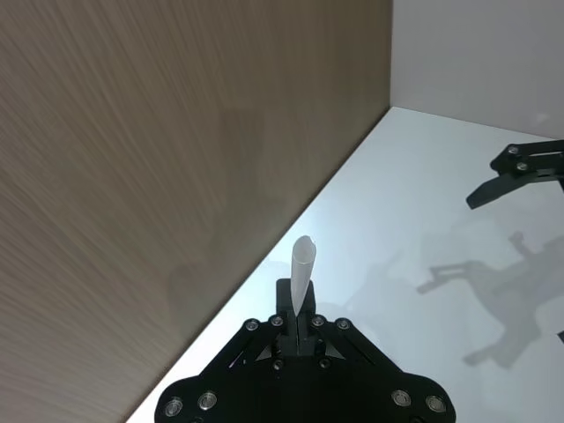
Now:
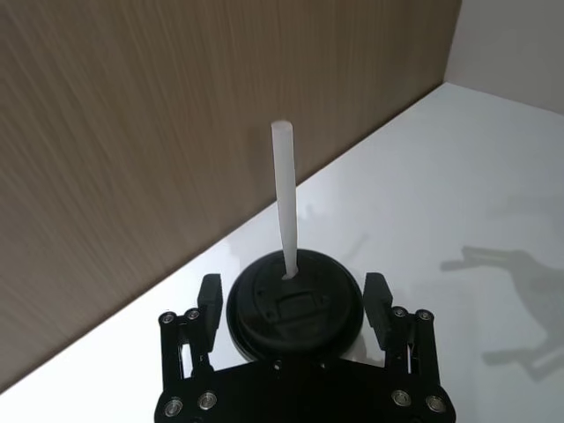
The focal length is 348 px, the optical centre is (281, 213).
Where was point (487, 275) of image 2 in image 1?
[453, 288]
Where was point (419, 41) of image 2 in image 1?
[360, 87]
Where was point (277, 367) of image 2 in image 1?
on the gripper
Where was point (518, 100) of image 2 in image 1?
[456, 113]
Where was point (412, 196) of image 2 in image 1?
[383, 229]
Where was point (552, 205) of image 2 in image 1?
[497, 211]
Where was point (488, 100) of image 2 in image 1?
[432, 118]
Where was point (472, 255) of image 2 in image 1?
[439, 272]
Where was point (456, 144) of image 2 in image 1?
[412, 169]
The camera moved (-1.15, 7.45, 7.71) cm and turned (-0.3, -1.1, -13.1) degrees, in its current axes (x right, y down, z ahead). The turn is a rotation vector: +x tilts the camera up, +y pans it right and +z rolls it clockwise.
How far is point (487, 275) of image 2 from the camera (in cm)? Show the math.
Match in image 1: (453, 288)
Lens distortion: small
With the camera's turn undone = (453, 288) rotated by (0.3, 1.1, 13.1) degrees = (440, 325)
Parallax in y = 325 - 275 = 50 px
Pixels from centre = 325 - 213 = 112 px
Depth = (focal length · move down - pixels from centre · move ahead) / parallax = (348 · 7.45 - 112 · 7.71) / 50 = (2592.6 - 863.52) / 50 = 1729.08 / 50 = 34.6 cm
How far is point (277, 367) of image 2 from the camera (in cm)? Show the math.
Match in image 1: it moves with the camera, so can't triangulate
Depth ≈ 12.9 cm
